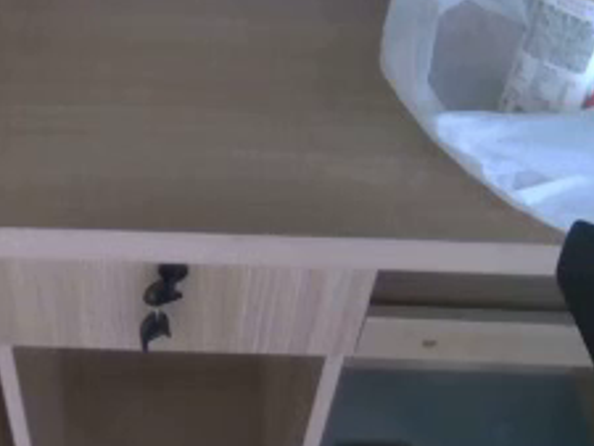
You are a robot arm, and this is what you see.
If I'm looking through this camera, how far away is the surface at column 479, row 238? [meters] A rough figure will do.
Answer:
0.60 meters
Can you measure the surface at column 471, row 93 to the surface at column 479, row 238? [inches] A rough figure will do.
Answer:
6 inches
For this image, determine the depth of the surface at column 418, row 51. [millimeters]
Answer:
662 millimeters
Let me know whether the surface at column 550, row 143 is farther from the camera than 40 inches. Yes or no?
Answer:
no
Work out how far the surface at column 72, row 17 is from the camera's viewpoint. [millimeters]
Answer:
721 millimeters
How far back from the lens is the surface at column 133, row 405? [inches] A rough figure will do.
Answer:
43 inches
